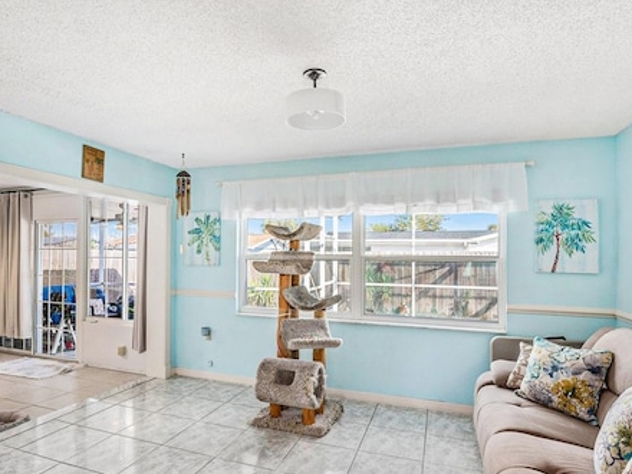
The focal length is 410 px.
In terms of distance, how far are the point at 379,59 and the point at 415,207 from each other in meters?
1.82

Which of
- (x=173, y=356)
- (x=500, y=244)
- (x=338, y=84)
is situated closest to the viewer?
(x=338, y=84)

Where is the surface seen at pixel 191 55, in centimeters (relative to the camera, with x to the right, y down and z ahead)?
(-63, -91, 208)

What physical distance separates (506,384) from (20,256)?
583 cm

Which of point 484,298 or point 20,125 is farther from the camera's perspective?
point 484,298

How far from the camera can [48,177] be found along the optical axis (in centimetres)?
310

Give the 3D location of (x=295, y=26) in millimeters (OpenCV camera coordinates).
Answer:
(-94, -915, 1831)

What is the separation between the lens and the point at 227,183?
171 inches

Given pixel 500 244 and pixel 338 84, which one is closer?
pixel 338 84

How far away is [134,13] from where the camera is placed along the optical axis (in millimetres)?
1723

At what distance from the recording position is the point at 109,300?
4913 millimetres

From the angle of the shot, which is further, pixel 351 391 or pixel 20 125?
pixel 351 391

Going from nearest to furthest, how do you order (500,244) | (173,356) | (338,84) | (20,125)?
(338,84)
(20,125)
(500,244)
(173,356)

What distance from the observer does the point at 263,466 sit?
8.43ft

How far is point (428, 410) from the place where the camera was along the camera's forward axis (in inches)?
141

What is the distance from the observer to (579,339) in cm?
334

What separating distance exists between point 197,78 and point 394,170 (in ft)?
6.74

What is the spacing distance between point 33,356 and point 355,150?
194 inches

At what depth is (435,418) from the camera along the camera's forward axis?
340 cm

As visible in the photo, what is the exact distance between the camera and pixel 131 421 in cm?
321

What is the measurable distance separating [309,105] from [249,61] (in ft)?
1.33

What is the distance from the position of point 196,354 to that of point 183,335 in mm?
261

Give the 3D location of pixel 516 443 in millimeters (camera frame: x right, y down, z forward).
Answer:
(965, 998, 1955)
